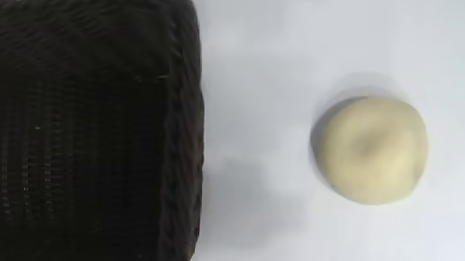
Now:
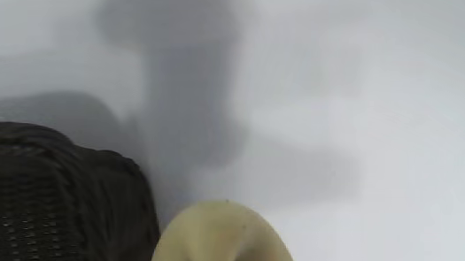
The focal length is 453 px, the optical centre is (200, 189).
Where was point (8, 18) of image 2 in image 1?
out of view
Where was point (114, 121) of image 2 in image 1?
hidden
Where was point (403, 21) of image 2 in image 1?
out of view
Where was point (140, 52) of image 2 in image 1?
out of view
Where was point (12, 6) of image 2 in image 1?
out of view
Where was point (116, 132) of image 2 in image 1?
hidden
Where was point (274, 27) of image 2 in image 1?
out of view
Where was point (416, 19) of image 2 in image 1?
out of view
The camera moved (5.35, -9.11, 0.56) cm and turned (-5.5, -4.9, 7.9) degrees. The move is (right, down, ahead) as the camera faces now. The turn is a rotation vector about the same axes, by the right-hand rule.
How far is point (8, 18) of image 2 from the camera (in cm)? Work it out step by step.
Same point in image 1: out of view, so can't triangulate
Estimated depth: about 34.4 cm
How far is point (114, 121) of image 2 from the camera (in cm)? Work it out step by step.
Same point in image 1: hidden, so can't triangulate
Estimated depth: about 31.7 cm
